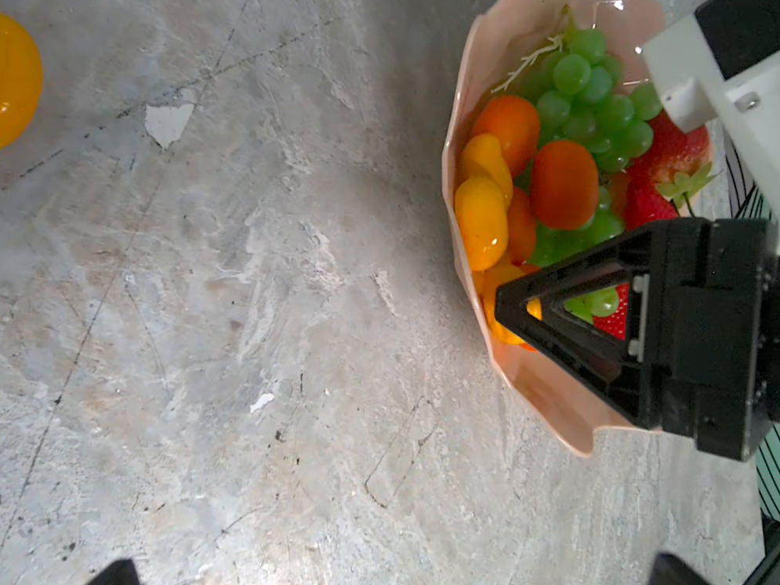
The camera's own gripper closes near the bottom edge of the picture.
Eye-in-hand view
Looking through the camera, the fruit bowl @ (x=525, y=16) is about 27 cm away.
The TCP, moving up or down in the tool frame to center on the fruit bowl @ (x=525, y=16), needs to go 8 cm up.
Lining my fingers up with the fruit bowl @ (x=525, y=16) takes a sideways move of 7 cm right.
